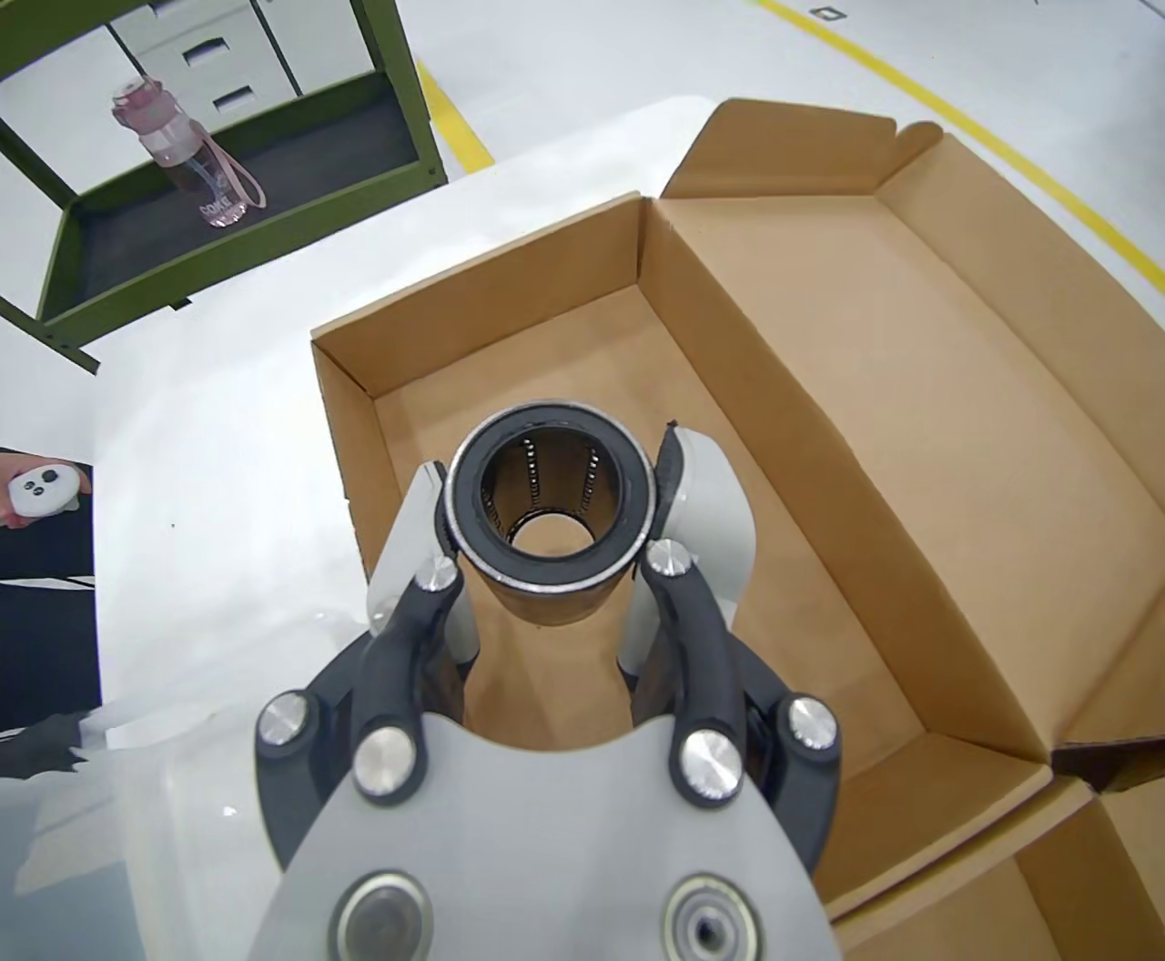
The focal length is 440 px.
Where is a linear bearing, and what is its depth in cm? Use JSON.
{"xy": [555, 571], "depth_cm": 10.1}
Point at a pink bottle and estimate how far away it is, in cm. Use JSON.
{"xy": [183, 155], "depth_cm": 60.3}
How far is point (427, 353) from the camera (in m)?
0.283
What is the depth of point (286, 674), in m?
0.241
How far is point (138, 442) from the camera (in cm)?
31.7
